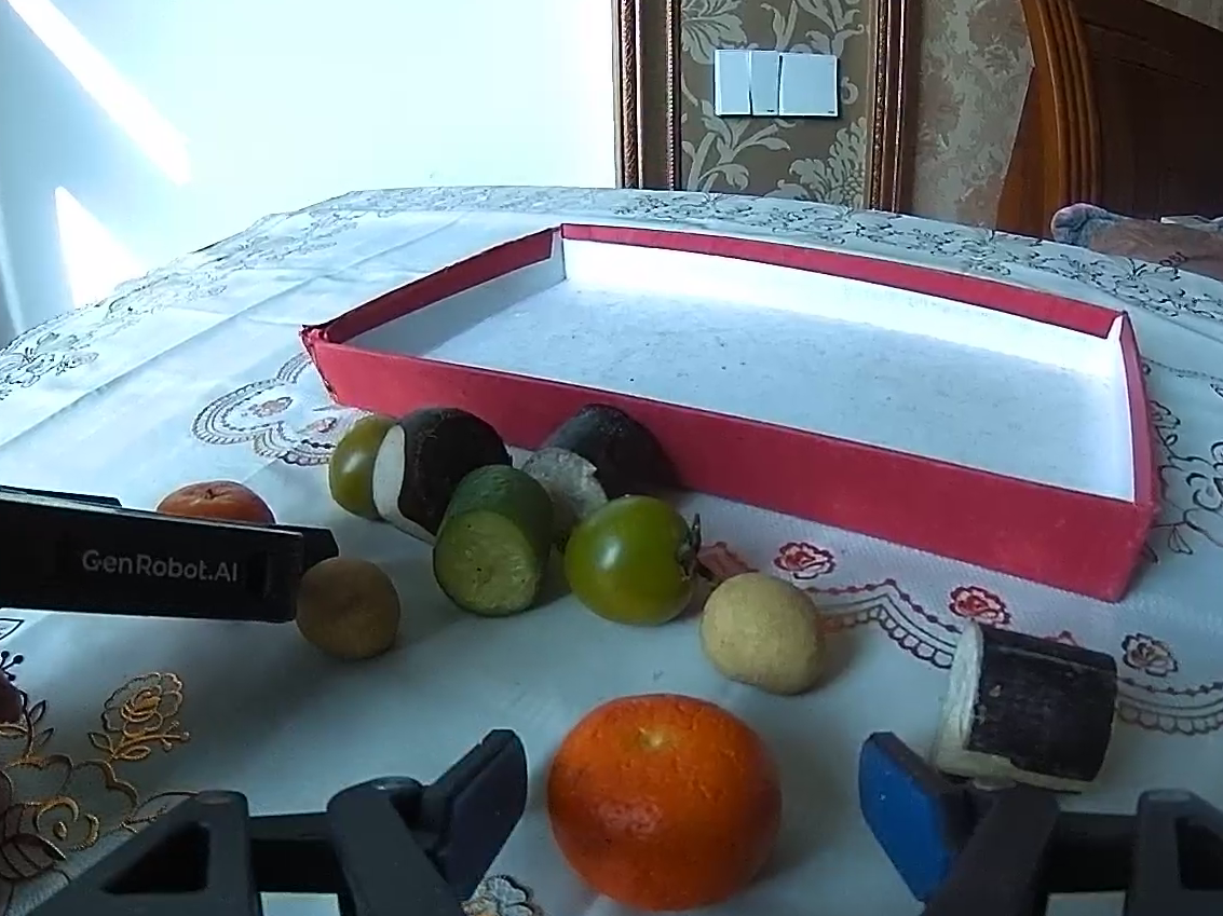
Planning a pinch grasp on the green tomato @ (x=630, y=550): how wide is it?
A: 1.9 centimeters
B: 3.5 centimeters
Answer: B
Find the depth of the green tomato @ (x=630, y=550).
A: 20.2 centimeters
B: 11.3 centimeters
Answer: A
